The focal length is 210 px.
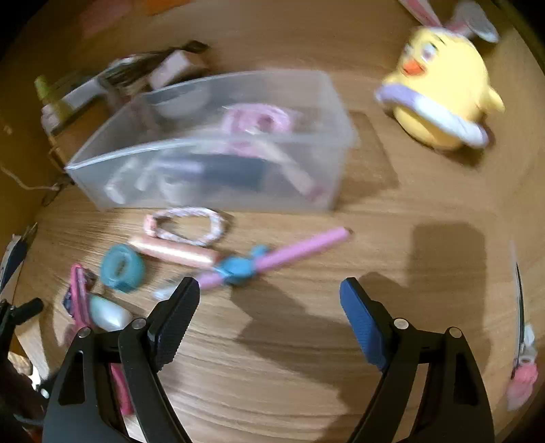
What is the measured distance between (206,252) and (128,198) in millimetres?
114

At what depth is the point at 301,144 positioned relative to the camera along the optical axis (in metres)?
0.114

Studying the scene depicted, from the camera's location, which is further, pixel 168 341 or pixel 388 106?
pixel 388 106

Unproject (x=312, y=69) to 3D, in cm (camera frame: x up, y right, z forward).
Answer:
(25.0, 6.7, 27.6)

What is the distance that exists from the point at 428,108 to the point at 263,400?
0.939 feet

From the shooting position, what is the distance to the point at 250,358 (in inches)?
4.30

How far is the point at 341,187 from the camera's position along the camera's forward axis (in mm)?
185

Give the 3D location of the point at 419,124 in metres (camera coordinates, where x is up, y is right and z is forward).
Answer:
(0.117, 0.175, 0.186)

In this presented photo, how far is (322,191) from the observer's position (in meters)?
0.147

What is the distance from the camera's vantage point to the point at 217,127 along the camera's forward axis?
265 millimetres

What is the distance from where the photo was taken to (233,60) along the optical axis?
0.892 ft

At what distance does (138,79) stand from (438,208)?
42.7 cm

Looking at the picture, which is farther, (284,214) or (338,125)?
(284,214)

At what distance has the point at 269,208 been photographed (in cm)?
17.1

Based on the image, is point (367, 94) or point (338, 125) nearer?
point (338, 125)

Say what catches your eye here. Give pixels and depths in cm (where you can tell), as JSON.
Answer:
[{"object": "yellow chick plush", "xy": [443, 92]}, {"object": "pink tube", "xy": [174, 252], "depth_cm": 14.4}, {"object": "rope bracelet", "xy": [186, 225]}, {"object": "clear plastic bin", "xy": [307, 88]}, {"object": "blue tape roll", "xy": [122, 264], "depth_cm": 14.6}, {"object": "blue dolphin", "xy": [237, 270], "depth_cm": 13.4}]

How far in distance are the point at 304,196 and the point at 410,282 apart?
0.345ft

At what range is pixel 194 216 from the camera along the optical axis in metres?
0.178
